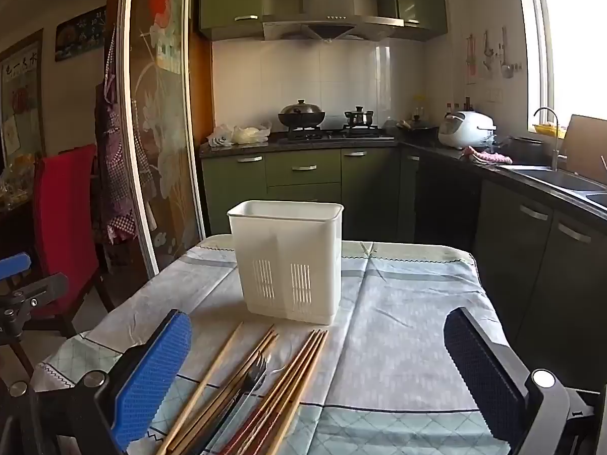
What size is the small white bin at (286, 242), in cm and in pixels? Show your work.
Physical size ≈ 16.3 cm
Opposite edges: (281, 317), (285, 201)
Size in the image = √((285 − 281)² + (317 − 201)²) = 116 px
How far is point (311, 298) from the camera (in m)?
0.402
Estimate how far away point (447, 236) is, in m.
1.413
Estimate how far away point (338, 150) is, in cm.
187.1
